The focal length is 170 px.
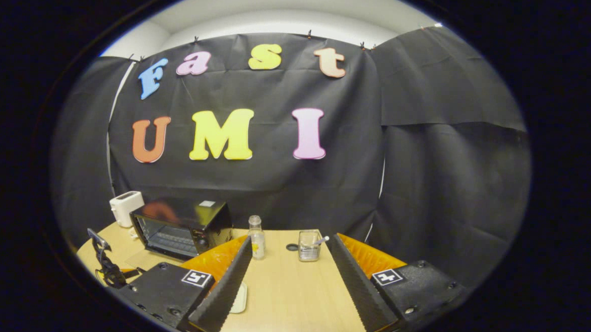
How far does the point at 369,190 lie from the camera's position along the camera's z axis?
89.0cm

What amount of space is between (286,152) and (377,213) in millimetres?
691

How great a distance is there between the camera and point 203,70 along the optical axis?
69.3cm

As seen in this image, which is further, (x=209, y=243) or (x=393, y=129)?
(x=393, y=129)

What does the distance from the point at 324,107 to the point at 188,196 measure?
0.933 meters

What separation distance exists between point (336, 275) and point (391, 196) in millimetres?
597

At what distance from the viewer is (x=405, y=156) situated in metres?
0.712

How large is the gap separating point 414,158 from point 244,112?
919 mm

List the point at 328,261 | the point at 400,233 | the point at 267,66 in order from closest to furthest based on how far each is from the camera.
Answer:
1. the point at 328,261
2. the point at 400,233
3. the point at 267,66

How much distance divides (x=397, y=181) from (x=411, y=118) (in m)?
0.398

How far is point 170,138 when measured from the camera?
0.687 metres

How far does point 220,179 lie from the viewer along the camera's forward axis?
79.0 cm

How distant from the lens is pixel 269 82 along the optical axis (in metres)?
0.796

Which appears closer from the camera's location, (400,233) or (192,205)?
(192,205)

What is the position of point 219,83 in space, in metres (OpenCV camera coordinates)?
(-0.429, -0.549, 0.748)

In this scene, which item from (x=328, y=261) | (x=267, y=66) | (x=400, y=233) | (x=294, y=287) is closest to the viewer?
(x=294, y=287)

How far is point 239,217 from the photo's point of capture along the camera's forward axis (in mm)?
807

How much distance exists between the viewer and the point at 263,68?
2.561ft

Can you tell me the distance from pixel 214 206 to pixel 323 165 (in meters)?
0.579

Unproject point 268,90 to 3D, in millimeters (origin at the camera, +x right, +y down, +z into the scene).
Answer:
(-142, -478, 800)

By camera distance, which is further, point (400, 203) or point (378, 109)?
point (378, 109)

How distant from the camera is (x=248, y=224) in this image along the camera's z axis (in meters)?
0.816

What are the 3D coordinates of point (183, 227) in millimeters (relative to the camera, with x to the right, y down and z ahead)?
(-330, 201, 359)
